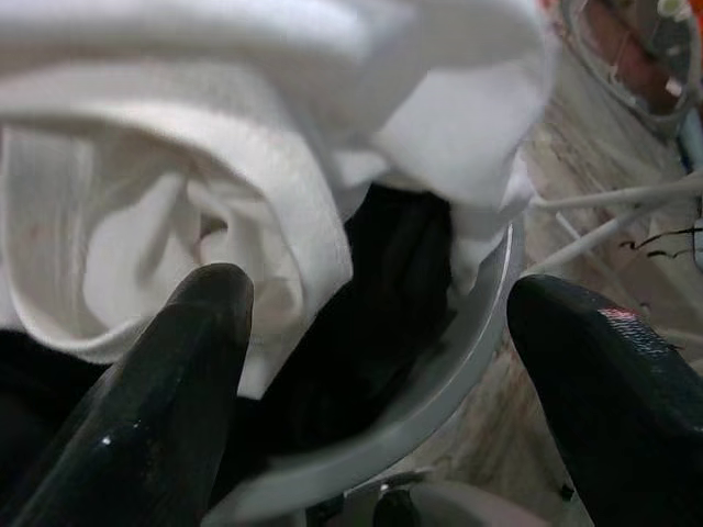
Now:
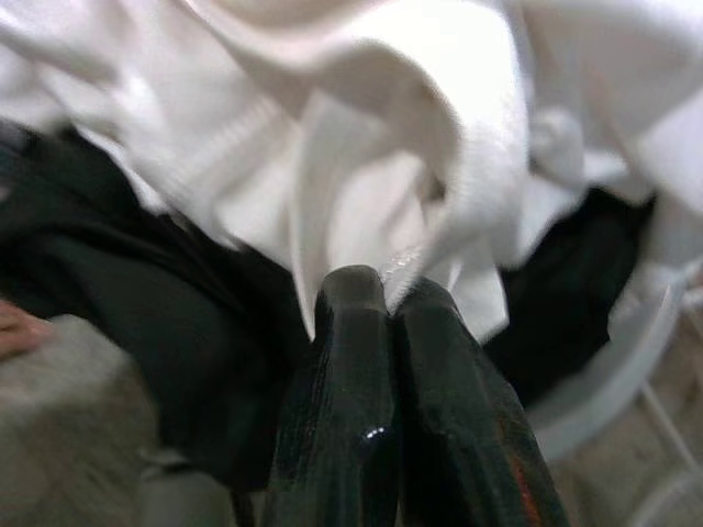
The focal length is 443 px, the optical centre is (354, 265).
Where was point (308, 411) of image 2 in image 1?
on the gripper
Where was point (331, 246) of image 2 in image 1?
[104, 301]
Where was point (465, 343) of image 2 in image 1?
on the gripper
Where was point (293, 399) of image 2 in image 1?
on the gripper
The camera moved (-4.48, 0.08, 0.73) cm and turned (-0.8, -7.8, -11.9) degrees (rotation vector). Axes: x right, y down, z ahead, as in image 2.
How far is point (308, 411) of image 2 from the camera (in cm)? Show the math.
Same point in image 1: it moves with the camera, so can't triangulate
Estimated depth ≈ 5.7 cm
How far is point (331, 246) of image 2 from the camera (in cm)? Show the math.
Same point in image 1: (104, 301)
Lens distortion: small
With the camera's turn undone = (104, 301) rotated by (0.8, 7.8, 11.9) degrees = (177, 250)
Parallax in x = 177 - 331 = -154 px
Pixels from centre = 177 - 354 = -177 px
Depth = (focal length * move right - pixels from centre * move ahead) / parallax = (443 * (-4.48) - (-177) * 0.73) / (-154) = (-1984.64 - (-129.21)) / (-154) = -1855.43 / (-154) = 12.0 cm
